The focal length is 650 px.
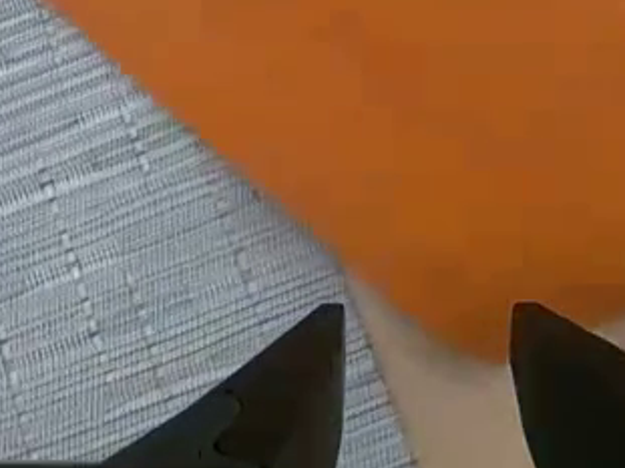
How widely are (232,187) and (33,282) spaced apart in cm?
4.8

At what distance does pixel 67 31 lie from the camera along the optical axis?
0.16 meters

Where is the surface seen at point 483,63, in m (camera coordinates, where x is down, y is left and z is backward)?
(-0.037, -0.037, -0.138)

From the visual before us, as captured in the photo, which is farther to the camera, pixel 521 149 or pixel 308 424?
pixel 521 149

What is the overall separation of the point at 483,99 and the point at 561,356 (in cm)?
7.1

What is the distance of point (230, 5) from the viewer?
15.1 cm

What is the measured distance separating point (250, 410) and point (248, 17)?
0.347ft

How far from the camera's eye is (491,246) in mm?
132

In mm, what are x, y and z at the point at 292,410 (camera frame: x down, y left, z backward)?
(18, 2, -68)

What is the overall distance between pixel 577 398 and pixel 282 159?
0.09 m

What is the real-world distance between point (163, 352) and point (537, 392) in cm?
8.0

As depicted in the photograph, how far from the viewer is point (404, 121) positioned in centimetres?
13.9

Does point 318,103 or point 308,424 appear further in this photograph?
point 318,103

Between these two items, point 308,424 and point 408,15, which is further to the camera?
point 408,15

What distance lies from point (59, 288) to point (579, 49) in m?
0.12

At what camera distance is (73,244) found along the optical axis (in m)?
0.15

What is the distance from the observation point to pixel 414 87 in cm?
14.0

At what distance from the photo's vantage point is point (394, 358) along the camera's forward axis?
0.13 meters

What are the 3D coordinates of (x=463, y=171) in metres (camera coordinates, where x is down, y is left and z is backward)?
(-0.013, -0.032, -0.136)

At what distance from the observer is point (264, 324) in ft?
0.45

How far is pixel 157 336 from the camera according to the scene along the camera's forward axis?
0.14 m
